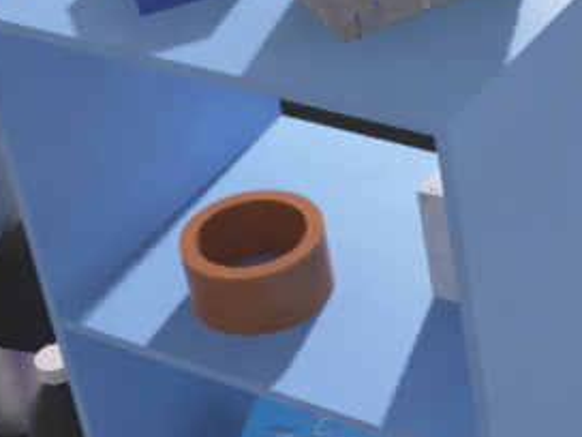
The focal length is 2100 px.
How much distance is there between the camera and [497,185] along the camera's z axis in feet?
3.840

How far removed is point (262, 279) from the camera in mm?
1360

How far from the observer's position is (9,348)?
5.323 ft

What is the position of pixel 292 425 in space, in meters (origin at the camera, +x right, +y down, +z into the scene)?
(0.001, 0.155, 1.585)

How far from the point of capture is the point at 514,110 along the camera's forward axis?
1.167m

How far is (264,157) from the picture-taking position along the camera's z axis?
1558 millimetres

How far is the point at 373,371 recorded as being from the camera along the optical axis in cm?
133.8

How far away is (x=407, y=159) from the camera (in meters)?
1.525

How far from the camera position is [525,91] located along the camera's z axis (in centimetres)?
117.2

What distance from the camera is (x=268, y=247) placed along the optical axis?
145.2 centimetres
